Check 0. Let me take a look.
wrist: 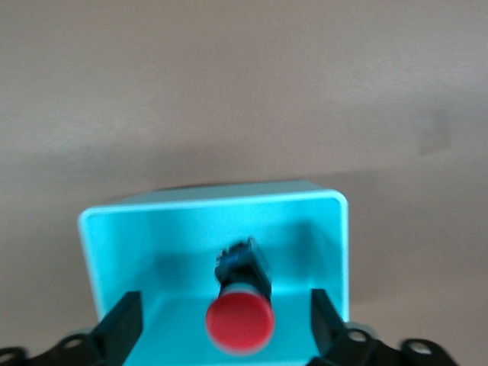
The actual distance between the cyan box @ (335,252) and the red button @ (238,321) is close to 6.8 cm.
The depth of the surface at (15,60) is 21.3 cm.
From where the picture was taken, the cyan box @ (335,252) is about 17.5 cm away.
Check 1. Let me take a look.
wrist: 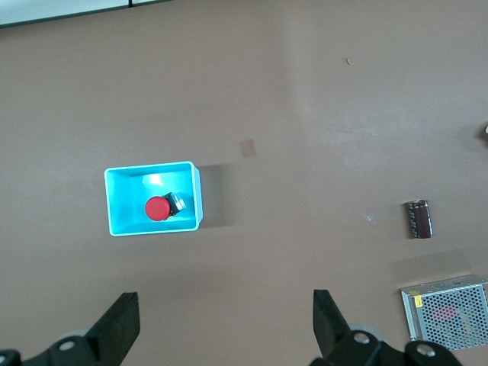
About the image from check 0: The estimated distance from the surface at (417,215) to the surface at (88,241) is 22.9 cm.
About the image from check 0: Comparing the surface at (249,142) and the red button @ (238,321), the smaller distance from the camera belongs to the red button @ (238,321).
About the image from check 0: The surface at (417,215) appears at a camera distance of 22.7 cm.
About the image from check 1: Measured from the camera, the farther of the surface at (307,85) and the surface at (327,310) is the surface at (307,85).
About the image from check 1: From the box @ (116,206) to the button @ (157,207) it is 8.3 cm.
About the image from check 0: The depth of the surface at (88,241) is 16.2 cm.
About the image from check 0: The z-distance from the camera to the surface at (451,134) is 21.3 cm.
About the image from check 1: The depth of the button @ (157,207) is 45.0 cm.
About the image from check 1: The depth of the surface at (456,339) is 47.1 cm.
